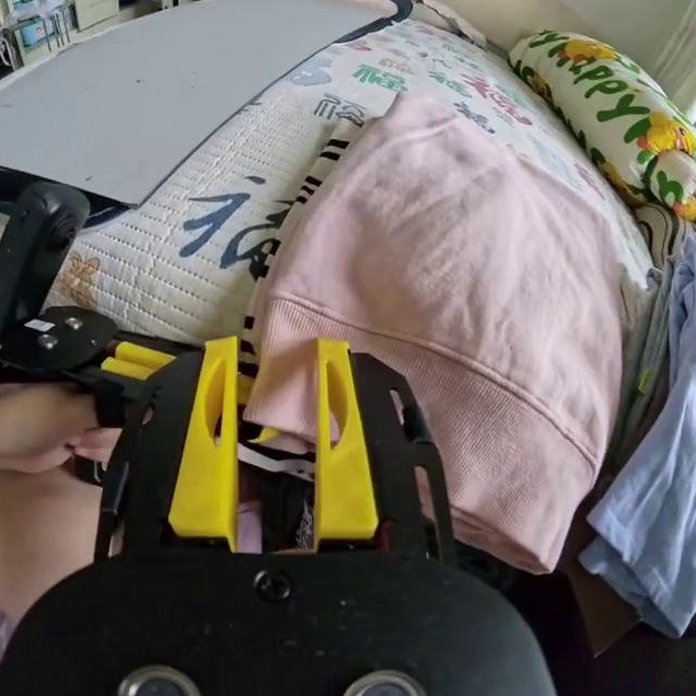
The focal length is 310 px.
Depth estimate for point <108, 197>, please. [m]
0.178 metres
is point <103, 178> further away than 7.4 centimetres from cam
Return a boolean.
true
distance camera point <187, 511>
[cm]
5.6 centimetres
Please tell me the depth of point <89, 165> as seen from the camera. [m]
0.174 metres
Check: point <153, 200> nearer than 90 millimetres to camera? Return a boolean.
false
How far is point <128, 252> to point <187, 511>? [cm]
21.6 centimetres
